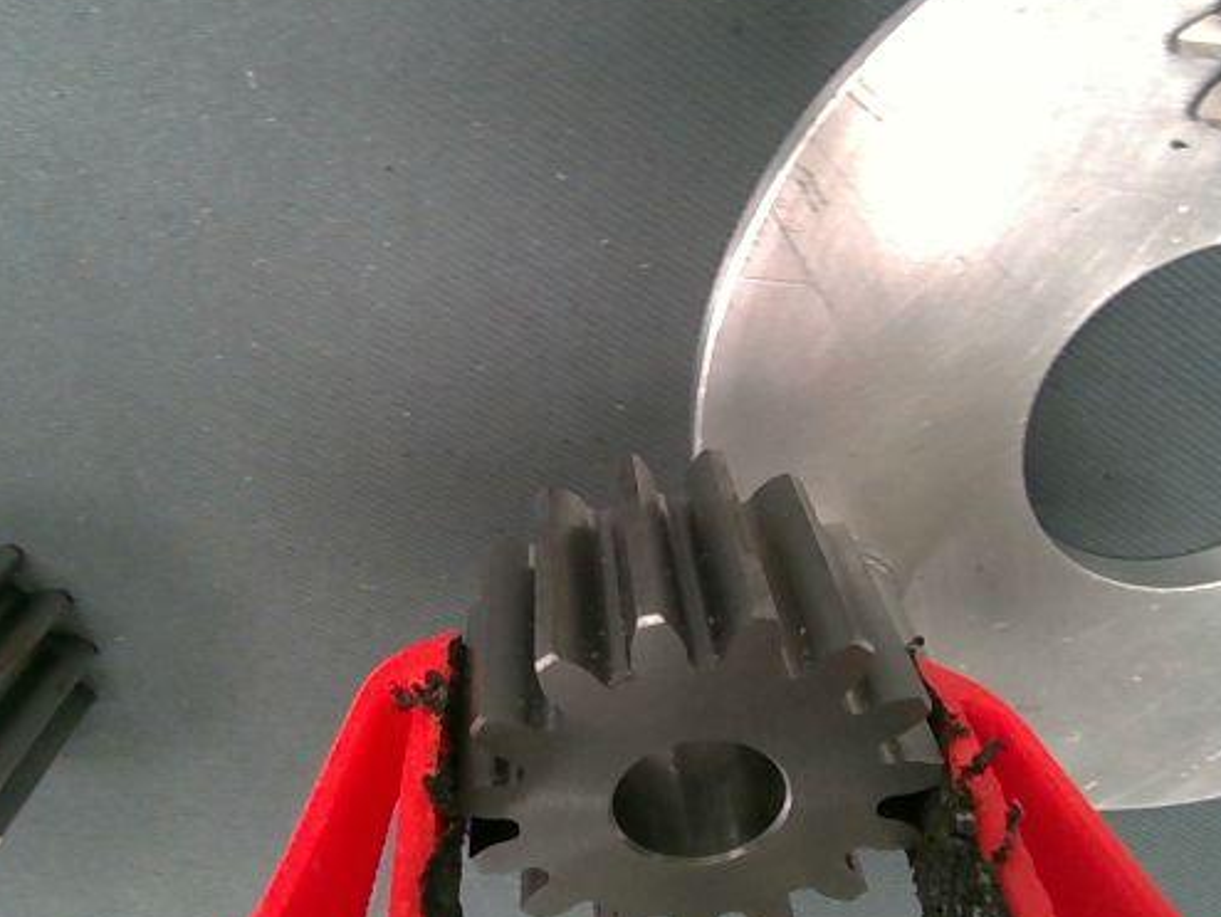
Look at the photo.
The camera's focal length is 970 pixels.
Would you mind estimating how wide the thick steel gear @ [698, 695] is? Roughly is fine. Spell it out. Four centimetres.
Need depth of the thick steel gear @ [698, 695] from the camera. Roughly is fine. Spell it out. Eight centimetres.
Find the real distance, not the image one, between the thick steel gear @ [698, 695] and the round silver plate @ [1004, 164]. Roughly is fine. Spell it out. Eight centimetres.
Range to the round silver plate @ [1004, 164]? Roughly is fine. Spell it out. Eleven centimetres.
